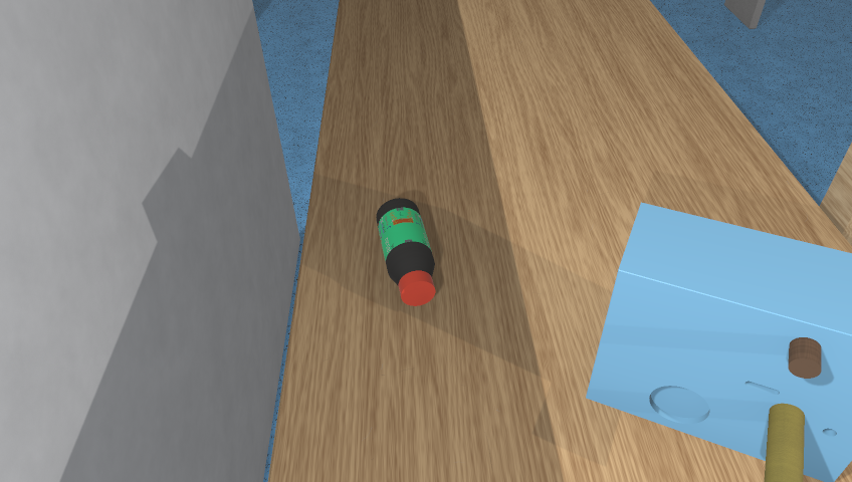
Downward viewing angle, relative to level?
~42 deg
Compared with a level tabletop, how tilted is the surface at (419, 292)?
~90 deg
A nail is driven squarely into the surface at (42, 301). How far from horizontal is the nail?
~0 deg
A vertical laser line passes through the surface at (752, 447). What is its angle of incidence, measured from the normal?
~90 deg
